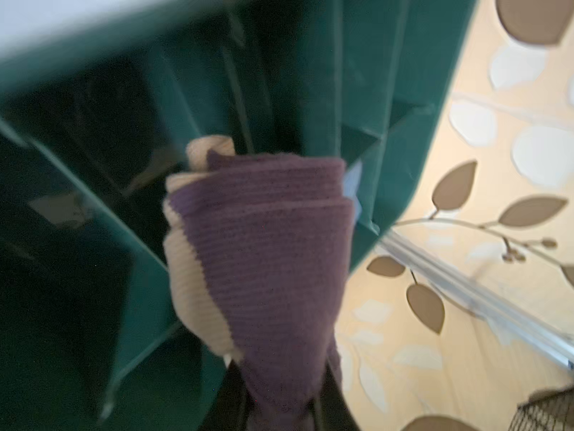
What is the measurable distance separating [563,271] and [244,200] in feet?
1.779

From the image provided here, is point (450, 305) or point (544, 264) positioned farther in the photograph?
point (450, 305)

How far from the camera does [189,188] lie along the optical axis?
7.0cm

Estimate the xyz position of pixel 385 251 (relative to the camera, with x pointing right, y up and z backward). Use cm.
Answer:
(23.6, -7.9, -59.5)

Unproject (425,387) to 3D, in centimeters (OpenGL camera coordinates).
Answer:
(22.9, -26.8, -42.0)

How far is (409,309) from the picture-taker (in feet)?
1.658

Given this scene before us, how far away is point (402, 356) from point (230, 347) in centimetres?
48.3

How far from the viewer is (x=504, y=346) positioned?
452 mm

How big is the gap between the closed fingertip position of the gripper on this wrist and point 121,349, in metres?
0.087

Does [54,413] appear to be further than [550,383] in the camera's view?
No

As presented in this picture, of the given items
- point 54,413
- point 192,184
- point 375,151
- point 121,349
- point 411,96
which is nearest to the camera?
point 192,184

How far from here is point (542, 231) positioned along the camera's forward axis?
38.0cm

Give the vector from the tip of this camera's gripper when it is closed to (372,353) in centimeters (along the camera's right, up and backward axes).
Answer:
(16.1, -18.8, -36.0)

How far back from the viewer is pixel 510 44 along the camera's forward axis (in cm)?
30.6

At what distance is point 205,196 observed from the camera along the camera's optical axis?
0.069 m

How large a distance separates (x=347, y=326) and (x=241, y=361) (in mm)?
467

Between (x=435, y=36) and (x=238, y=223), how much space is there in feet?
0.691

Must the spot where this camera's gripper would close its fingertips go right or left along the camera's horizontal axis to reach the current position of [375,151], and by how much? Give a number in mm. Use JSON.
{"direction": "right", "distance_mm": 76}

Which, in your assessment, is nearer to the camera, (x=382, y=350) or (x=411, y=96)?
(x=411, y=96)

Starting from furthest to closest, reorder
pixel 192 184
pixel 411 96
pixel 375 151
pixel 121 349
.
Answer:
pixel 411 96 → pixel 375 151 → pixel 121 349 → pixel 192 184

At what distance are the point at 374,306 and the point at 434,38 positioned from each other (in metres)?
0.450

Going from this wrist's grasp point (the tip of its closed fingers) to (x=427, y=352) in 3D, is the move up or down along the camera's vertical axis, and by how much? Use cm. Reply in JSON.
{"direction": "down", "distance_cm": 18.3}

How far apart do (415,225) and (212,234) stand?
55.4 cm

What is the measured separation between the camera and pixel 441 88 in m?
0.201

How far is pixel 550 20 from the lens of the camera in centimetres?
27.6

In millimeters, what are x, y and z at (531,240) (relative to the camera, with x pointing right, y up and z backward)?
(382, -36, -397)

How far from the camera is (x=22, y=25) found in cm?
8.7
